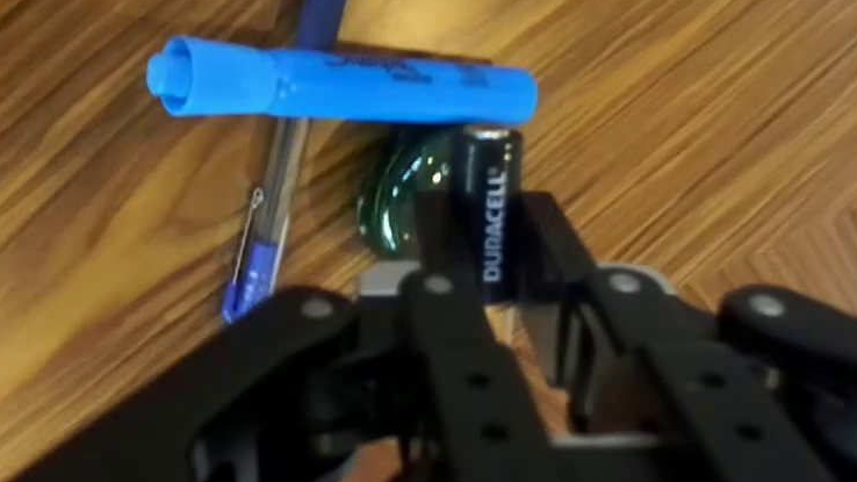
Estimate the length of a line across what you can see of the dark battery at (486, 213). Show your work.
True size ≈ 1.1 cm
Endpoints: (454, 212), (511, 215)
Size in the image = √((511 − 454)² + (215 − 212)²) = 57 px
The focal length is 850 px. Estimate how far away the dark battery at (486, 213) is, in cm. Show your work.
Distance from the camera = focal length × true size ÷ size in the image = 850 × 1.1 ÷ 57 = 16.4 cm
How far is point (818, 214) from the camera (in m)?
0.382
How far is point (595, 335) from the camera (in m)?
0.118
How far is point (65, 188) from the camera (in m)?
0.222
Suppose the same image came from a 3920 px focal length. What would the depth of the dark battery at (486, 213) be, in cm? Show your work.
Distance from the camera = focal length × true size ÷ size in the image = 3920 × 1.1 ÷ 57 = 75.6 cm
